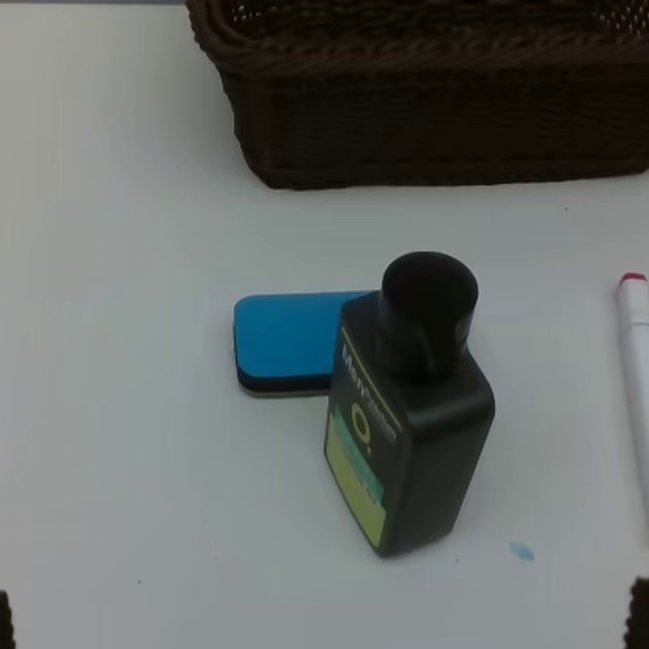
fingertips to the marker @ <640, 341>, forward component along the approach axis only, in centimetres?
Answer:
approximately 33 centimetres
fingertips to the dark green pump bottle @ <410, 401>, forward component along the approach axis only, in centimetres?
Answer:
approximately 19 centimetres
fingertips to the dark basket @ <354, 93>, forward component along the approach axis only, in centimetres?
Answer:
approximately 37 centimetres
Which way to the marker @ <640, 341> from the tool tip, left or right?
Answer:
right
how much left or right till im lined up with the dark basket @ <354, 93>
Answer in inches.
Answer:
right: 1 inch
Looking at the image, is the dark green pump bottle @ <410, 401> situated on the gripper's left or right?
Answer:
right
